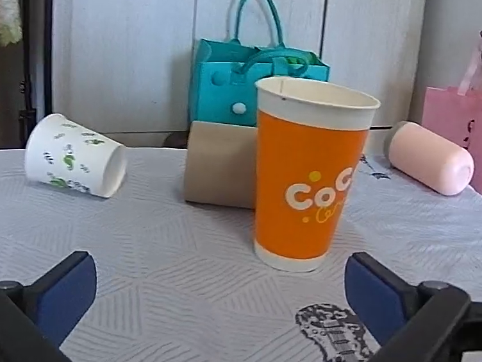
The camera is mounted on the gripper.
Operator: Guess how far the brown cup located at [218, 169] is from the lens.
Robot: Approximately 41.9 centimeters
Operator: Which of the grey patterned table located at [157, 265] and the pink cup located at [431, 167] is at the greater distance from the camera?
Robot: The pink cup
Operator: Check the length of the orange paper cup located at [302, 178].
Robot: Approximately 14.7 centimeters
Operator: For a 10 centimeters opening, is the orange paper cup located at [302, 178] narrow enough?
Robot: Yep
